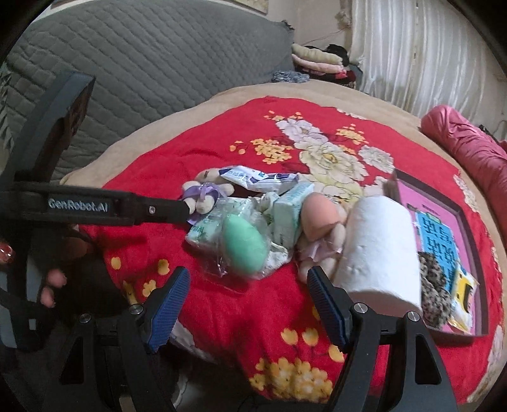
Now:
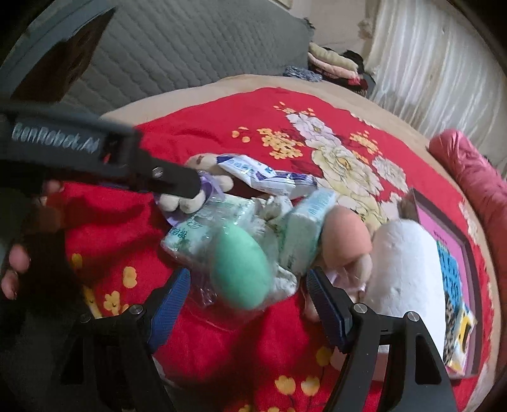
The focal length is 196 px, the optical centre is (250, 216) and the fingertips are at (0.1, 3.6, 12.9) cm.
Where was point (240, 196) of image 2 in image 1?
[240, 196]
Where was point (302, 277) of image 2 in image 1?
[292, 250]
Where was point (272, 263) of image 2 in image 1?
[266, 240]
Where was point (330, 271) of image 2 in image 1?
[312, 243]
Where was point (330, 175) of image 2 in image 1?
[316, 170]
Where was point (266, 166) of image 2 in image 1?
[260, 172]
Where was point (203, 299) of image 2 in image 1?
[220, 271]
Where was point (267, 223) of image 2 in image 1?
[262, 214]
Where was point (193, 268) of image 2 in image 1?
[210, 251]
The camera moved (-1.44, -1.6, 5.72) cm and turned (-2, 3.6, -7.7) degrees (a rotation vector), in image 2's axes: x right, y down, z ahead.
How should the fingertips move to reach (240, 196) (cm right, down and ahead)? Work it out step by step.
Same point in image 1: (240, 196)
Lens distortion: small
Corrected for the turn = (240, 196) rotated by (2, -3.6, 7.7) degrees = (231, 187)
Disparity in x = 231 - 240 = -9 px, too small to triangulate
Depth ≈ 19.1 cm
Right of the camera = (x - centre x) * depth / focal length = (240 - 250) * 19.1 / 196 = -1.0 cm
Down from the camera = (y - centre y) * depth / focal length = (196 - 216) * 19.1 / 196 = -1.9 cm
From the fingertips = (right, down, depth) - fingertips = (-1.0, -1.9, 19.1) - (0.1, 3.6, 12.9) = (-1.1, -5.5, 6.2) cm
If I closed now, would that point be between the fingertips? no
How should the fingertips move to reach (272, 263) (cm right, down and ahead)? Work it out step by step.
Same point in image 1: (266, 240)
Lens distortion: small
Corrected for the turn = (266, 240) rotated by (2, -3.6, 7.7) degrees = (251, 234)
Disparity in y = 234 - 263 = -29 px
Pixels from centre = 234 - 216 = 18 px
Depth = (focal length * move down - pixels from centre * move ahead) / disparity = (196 * (-1.6) - 18 * 5.72) / (-29) = (-313.6 - 102.96) / (-29) = -416.56 / (-29) = 14.4 cm
Right of the camera = (x - centre x) * depth / focal length = (272 - 250) * 14.4 / 196 = 1.6 cm
Down from the camera = (y - centre y) * depth / focal length = (263 - 216) * 14.4 / 196 = 3.5 cm
From the fingertips = (right, down, depth) - fingertips = (1.6, 3.5, 14.4) - (0.1, 3.6, 12.9) = (1.5, -0.1, 1.5) cm
If I closed now, would that point be between the fingertips? maybe
